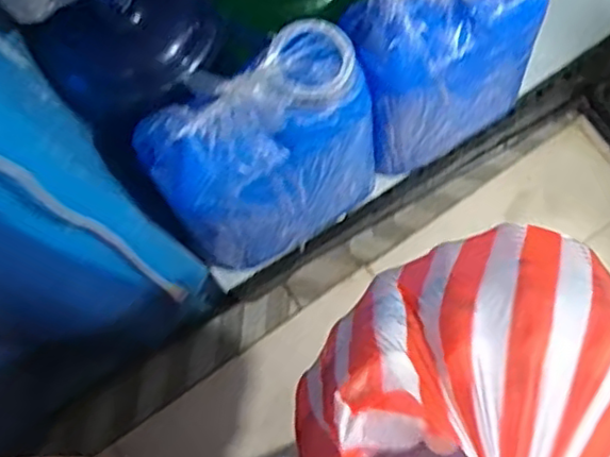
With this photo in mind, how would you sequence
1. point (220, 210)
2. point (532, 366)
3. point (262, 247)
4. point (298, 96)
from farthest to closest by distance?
point (262, 247)
point (220, 210)
point (298, 96)
point (532, 366)

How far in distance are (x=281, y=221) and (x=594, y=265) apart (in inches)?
24.42

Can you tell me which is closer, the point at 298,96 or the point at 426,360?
the point at 426,360

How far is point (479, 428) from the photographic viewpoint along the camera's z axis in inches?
17.26

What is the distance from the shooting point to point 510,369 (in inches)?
18.08

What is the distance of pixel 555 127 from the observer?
4.895 feet

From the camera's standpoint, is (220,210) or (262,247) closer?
(220,210)

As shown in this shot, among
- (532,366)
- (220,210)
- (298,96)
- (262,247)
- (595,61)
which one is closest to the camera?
(532,366)

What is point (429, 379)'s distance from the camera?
0.469m

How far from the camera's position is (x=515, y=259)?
21.92 inches

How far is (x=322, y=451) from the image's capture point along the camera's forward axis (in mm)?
549

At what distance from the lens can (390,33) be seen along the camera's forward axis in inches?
37.14

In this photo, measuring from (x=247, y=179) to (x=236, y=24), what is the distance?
10.43 inches

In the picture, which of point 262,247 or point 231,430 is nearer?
point 262,247

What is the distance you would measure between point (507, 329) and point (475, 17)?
0.632 meters

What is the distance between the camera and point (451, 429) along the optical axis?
442 millimetres

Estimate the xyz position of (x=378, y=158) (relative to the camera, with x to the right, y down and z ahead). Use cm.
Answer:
(13.3, -12.2, 115.4)

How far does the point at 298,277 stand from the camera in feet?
4.810

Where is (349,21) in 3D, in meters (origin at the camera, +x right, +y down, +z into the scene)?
(0.072, -0.311, 0.997)

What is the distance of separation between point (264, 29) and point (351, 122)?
226 mm

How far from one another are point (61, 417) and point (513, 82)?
3.471ft

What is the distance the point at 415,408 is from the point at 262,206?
63.4cm

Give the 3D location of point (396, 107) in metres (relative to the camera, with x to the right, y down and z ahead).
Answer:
(0.146, -0.188, 1.022)
